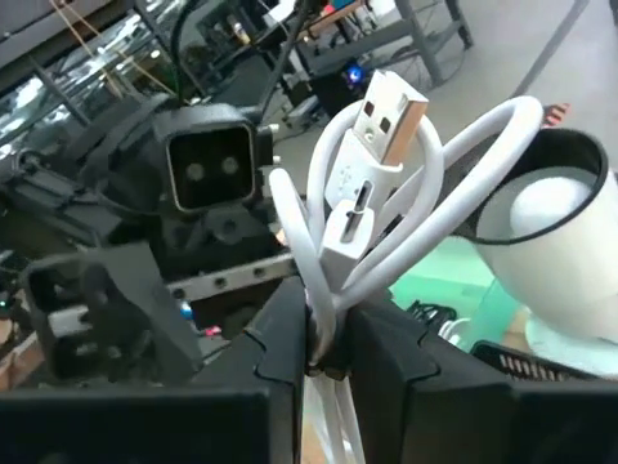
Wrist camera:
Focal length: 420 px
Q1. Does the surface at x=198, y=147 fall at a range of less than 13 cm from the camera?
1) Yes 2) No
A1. 2

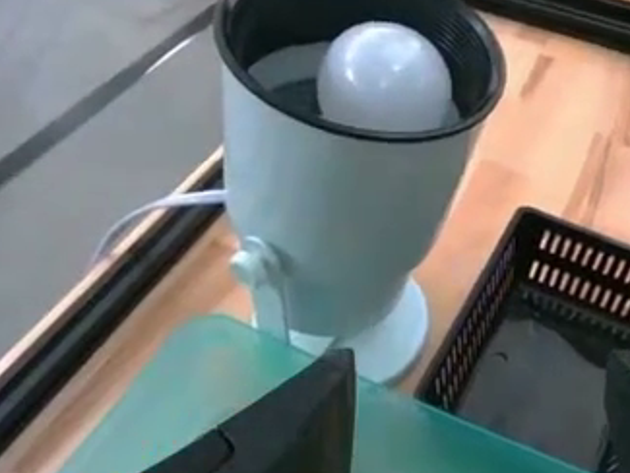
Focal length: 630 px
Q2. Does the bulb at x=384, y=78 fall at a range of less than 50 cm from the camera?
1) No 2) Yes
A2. 2

